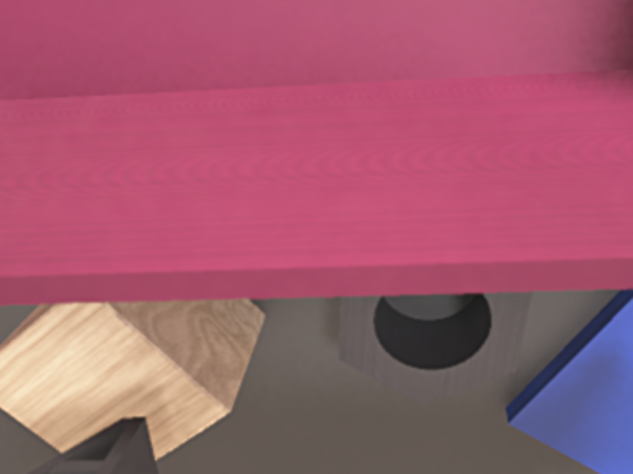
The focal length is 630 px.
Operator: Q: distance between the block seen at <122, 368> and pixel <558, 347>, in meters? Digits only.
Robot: 0.084
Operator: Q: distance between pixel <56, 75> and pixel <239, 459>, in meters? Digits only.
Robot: 0.091
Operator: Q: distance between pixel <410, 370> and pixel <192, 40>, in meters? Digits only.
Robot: 0.067
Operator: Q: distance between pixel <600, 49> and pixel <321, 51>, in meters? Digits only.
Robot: 0.044
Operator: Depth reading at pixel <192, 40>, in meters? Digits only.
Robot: 0.106
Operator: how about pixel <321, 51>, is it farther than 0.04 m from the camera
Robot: Yes
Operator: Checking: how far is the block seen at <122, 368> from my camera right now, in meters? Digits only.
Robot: 0.101
